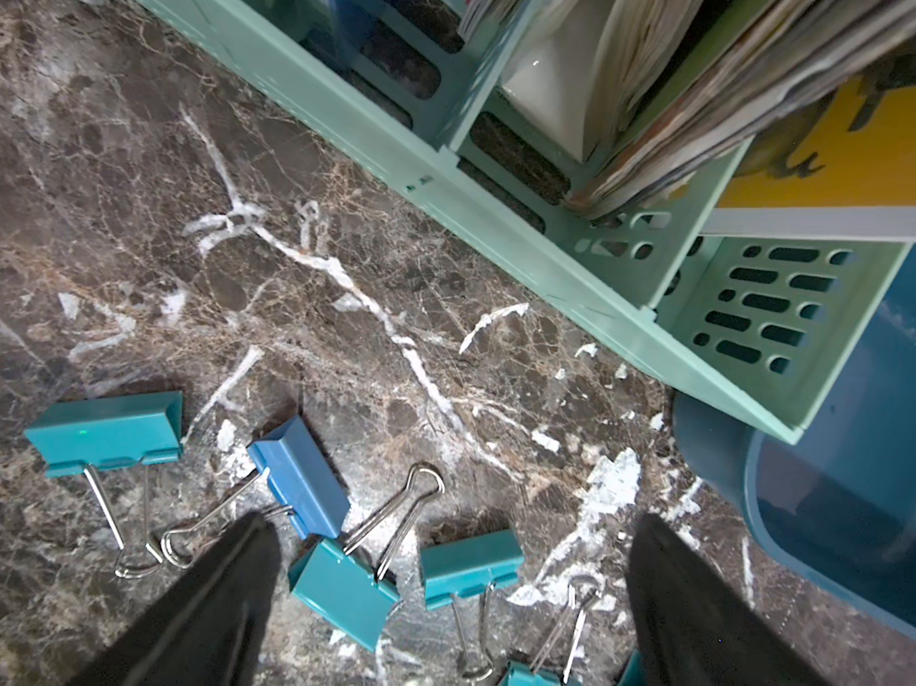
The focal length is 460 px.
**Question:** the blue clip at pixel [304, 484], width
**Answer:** 2.8 cm

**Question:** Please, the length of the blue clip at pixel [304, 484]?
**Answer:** 5.4 cm

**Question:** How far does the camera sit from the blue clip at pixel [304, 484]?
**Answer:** 20.0 cm

